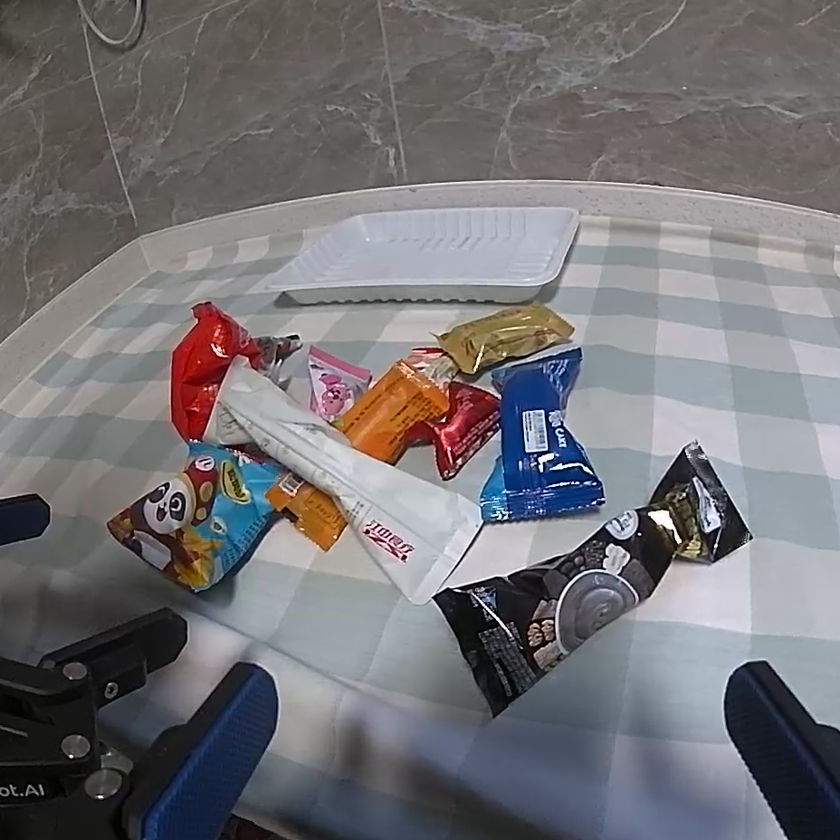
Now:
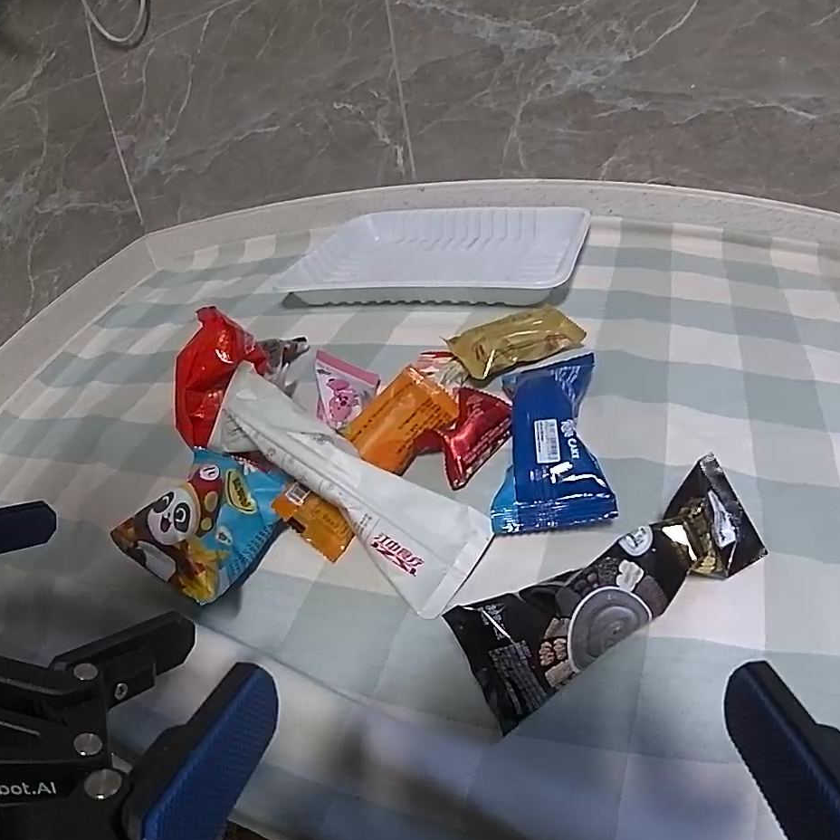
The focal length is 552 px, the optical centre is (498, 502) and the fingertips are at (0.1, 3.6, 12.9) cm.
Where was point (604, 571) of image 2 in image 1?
[591, 554]
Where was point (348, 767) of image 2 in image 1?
[342, 752]
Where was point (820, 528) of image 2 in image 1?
[805, 514]
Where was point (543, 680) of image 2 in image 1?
[532, 661]
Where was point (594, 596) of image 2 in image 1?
[581, 578]
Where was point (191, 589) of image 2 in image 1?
[186, 577]
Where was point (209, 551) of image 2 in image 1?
[204, 540]
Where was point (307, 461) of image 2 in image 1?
[300, 450]
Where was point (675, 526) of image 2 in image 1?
[661, 510]
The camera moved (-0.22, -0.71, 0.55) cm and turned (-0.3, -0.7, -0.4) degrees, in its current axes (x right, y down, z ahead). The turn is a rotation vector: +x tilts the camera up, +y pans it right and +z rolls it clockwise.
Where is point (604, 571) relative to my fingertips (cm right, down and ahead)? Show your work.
In image 1: (591, 554)
Lens distortion: small
Without the rotation = (591, 554) rotated by (0.3, 0.7, 0.4) degrees = (598, 552)
Parallax in y = 552 - 571 = -19 px
Pixels from centre = 552 - 502 = 50 px
Depth = (focal length × move down - pixels from centre × move ahead) / parallax = (552 × (-0.71) - 50 × 0.55) / (-19) = (-391.92 - 27.5) / (-19) = -419.42 / (-19) = 22.1 cm
Right of the camera = (x - centre x) × depth / focal length = (604 - 498) × 22.1 / 552 = 4.2 cm
Down from the camera = (y - centre y) × depth / focal length = (571 - 502) × 22.1 / 552 = 2.8 cm
Offset = (right, down, depth) - fingertips = (4.2, 2.8, 22.1) - (0.1, 3.6, 12.9) = (4.1, -0.8, 9.2) cm
Would the fingertips close on that exact spot? no
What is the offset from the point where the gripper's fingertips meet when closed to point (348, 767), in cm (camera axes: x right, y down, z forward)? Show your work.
In image 1: (342, 752)
Lens distortion: too large to triangulate
Depth by eye ≈ 20.2 cm
Right of the camera ≈ -6.2 cm
Down from the camera ≈ 10.8 cm
Offset = (right, down, depth) - fingertips = (-6.2, 10.8, 20.2) - (0.1, 3.6, 12.9) = (-6.3, 7.2, 7.3) cm
Would the fingertips close on that exact spot? no
